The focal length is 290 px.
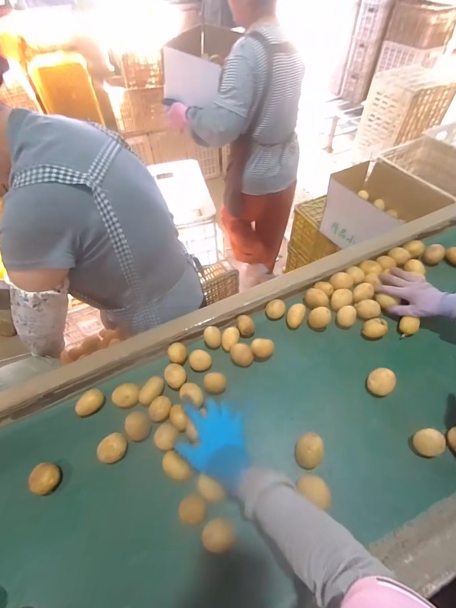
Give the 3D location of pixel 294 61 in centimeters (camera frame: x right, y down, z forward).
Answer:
(25.0, -90.8, 107.8)

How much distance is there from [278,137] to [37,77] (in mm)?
1885

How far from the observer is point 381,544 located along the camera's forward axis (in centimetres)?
46.6

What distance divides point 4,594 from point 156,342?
47.2 centimetres

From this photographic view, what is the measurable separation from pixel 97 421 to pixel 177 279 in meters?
0.368

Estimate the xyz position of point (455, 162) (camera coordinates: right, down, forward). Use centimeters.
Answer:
(109.1, -67.9, 138.5)

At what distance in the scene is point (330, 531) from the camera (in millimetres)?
356

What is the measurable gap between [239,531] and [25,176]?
2.327ft

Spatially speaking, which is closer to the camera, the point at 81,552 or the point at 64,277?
the point at 81,552

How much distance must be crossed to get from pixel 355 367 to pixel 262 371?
8.08 inches

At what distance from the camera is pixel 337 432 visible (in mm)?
584

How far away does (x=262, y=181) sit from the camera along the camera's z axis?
4.561ft

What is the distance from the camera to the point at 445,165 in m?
1.426

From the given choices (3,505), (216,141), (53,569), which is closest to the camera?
(53,569)

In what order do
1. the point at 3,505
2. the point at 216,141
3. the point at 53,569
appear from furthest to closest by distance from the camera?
the point at 216,141
the point at 3,505
the point at 53,569

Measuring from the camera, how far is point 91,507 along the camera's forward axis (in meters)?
0.531

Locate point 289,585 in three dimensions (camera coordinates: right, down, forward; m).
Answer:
(0.094, 0.429, 0.440)

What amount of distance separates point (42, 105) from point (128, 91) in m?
0.614

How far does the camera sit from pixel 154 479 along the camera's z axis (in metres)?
0.564

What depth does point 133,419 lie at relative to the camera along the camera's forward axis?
57.4cm

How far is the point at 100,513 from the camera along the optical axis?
528mm

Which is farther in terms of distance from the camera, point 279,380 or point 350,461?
point 279,380
